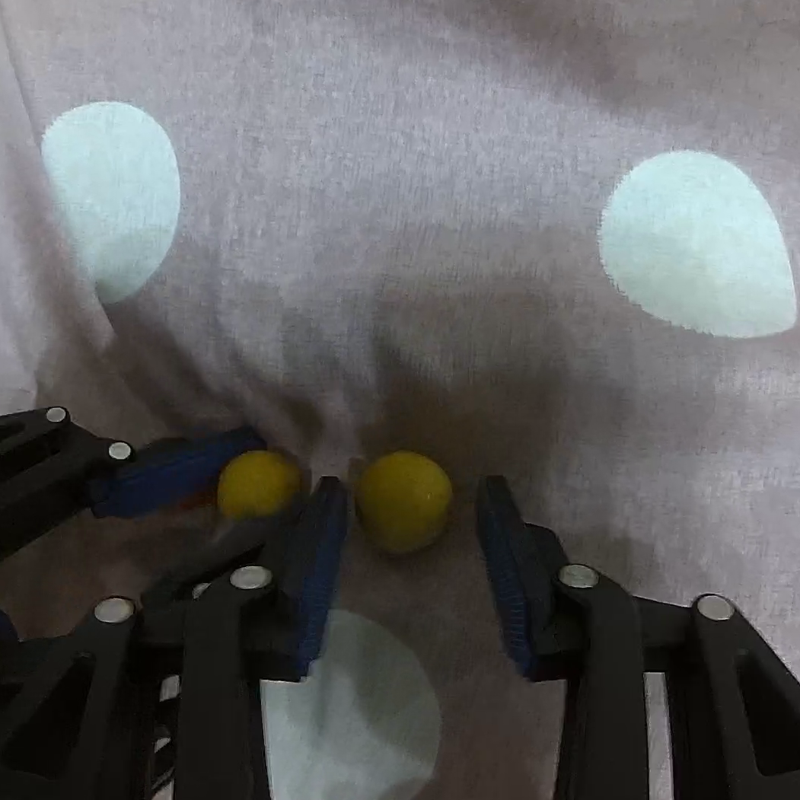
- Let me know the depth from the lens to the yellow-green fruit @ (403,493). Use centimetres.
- 11.3 cm
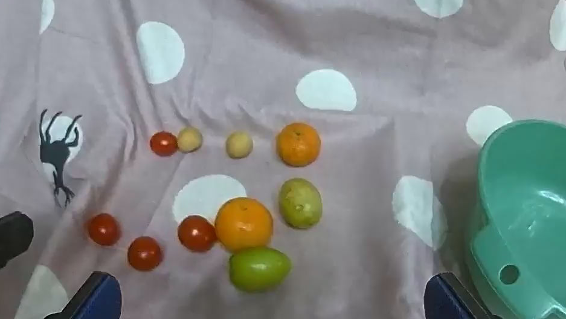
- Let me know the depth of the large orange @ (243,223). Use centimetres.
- 27.9 cm
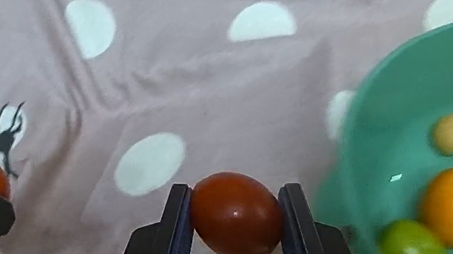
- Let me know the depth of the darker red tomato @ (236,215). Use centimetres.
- 10.8 cm
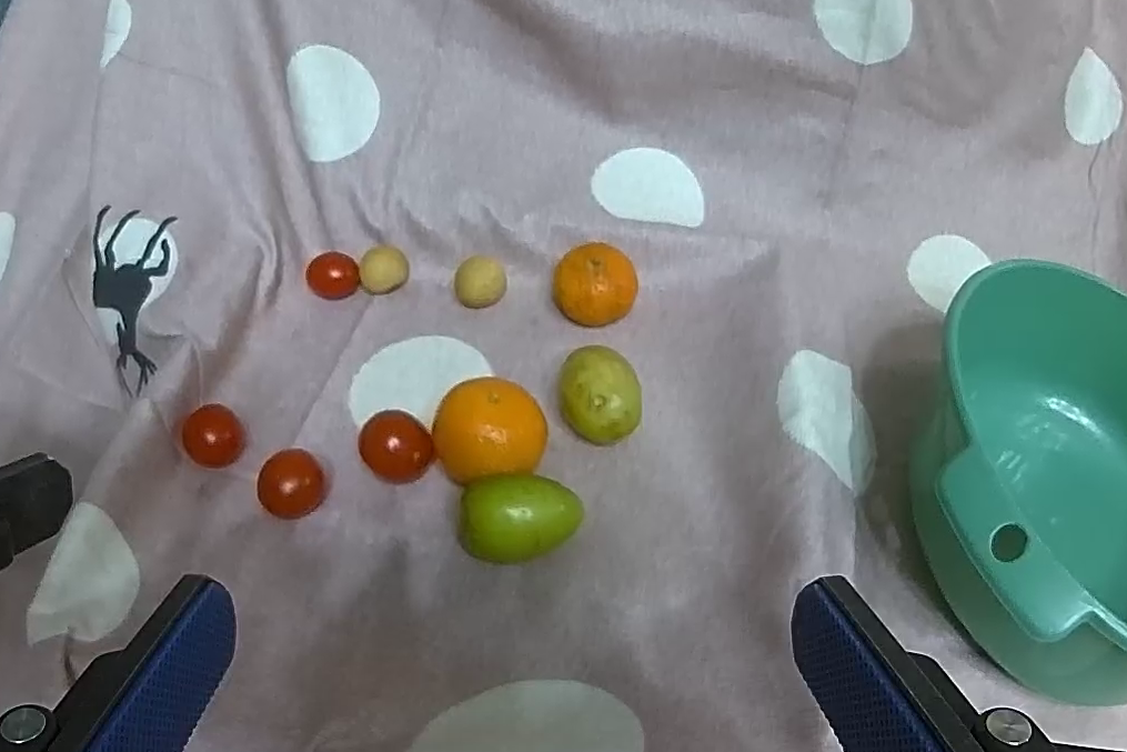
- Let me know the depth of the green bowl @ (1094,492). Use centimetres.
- 23.6 cm
